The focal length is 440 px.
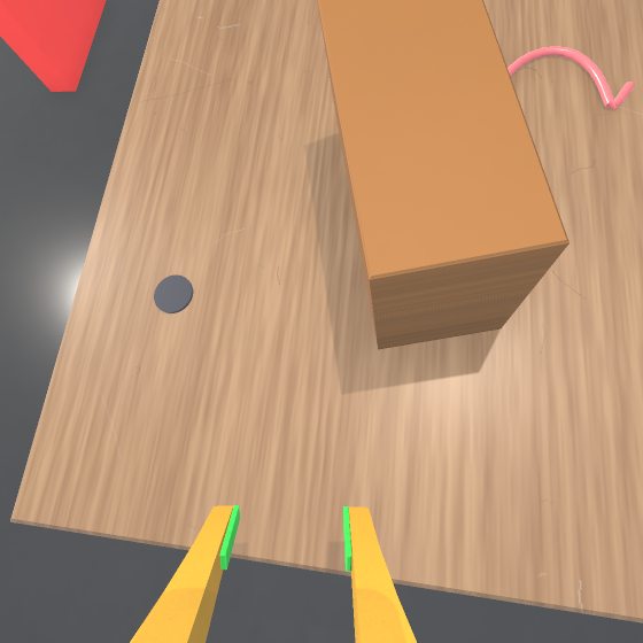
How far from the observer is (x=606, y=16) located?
0.251 meters

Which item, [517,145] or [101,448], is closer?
[517,145]

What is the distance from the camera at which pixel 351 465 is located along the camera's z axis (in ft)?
0.651

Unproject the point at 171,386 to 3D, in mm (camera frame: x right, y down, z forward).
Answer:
(-75, 33, 223)

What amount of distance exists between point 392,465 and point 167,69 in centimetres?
28.1

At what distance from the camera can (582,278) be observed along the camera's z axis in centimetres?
20.8

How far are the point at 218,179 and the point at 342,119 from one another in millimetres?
127

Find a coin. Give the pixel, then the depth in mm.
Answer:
[173,294], 236 mm

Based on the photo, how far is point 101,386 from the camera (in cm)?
22.9

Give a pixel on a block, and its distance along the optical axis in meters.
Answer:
[436,167], 0.139 meters

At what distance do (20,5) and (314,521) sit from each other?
136.5cm

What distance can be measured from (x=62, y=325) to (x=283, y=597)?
736 mm

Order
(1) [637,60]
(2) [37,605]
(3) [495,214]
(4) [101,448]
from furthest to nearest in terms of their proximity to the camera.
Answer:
(2) [37,605]
(1) [637,60]
(4) [101,448]
(3) [495,214]

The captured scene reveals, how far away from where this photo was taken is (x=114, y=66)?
48.38 inches

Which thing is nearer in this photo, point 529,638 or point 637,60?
point 637,60

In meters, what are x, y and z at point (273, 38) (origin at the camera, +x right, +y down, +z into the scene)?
(-0.031, -0.181, 0.284)

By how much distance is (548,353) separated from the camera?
200mm

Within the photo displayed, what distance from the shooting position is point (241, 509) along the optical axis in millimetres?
200

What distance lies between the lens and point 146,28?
1.256m
